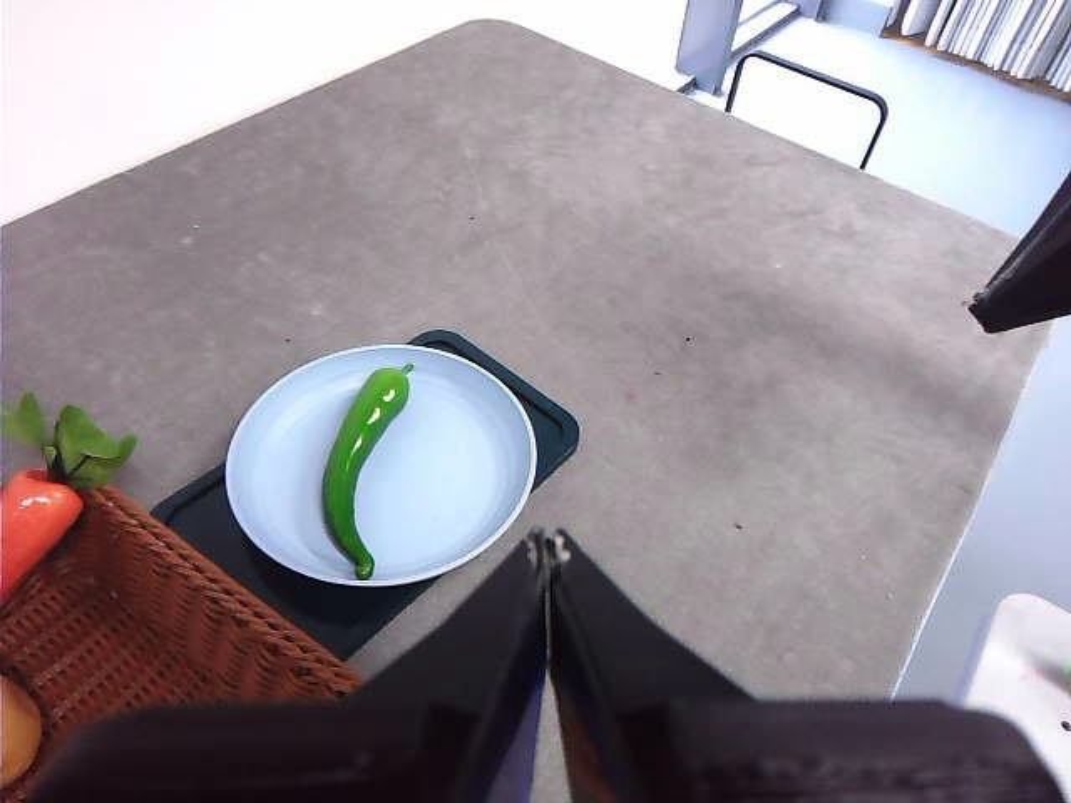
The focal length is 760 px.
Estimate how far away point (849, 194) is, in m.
0.83
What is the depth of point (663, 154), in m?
0.85
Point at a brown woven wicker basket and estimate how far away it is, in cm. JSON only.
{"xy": [124, 623], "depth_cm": 43.5}
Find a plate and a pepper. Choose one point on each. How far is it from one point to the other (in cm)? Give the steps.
Plate: at (444, 484), depth ≈ 52.7 cm
Pepper: at (380, 400), depth ≈ 55.0 cm
Gap in the image plane ≈ 7.6 cm
Depth gap = 55.0 - 52.7 = 2.3 cm
Distance = √(gap in the image plane² + depth gap²) = √(7.6² + 2.3²) = 7.9 cm
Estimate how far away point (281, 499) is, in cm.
50.8
